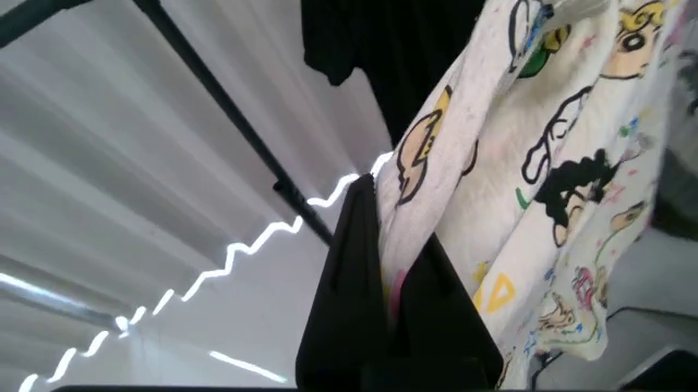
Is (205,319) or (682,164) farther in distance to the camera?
(205,319)

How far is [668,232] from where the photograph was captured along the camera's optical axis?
1003 mm

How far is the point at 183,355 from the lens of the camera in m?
1.388

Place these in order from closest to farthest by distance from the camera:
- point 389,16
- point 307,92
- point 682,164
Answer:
1. point 389,16
2. point 682,164
3. point 307,92

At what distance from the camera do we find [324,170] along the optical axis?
59.46 inches

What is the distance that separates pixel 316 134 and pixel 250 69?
39.8 centimetres

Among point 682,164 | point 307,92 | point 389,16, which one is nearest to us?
point 389,16

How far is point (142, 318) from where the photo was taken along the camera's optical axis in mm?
1541

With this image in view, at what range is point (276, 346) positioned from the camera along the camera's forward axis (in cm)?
128.9

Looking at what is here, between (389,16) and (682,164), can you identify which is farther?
(682,164)

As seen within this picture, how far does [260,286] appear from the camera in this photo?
1.448 m

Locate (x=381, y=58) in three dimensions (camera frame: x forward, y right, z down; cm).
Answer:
(65.8, 6.6, -26.4)

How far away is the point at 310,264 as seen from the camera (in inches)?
56.49

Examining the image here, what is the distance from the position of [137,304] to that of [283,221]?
2.332ft

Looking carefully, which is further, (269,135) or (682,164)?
(269,135)

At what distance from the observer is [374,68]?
0.686 meters

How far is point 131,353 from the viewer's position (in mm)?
1460

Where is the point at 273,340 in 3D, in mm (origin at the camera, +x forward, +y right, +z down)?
(1306, -266, 518)

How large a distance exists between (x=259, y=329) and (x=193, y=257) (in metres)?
0.417

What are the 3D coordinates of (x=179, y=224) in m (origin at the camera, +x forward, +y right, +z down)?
(1.337, -0.627, 0.094)

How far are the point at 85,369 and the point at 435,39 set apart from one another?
181.4 centimetres

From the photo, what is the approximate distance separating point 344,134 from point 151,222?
2.530ft

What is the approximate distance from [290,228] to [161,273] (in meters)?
0.557
